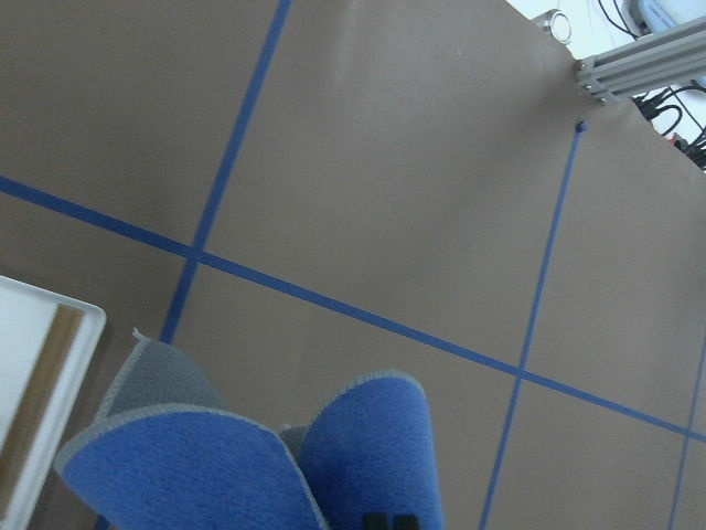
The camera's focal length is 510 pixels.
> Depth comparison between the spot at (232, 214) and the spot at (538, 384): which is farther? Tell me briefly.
the spot at (538, 384)
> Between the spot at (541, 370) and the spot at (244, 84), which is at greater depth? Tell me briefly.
I'd go with the spot at (541, 370).
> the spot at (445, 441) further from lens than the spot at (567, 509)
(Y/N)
N
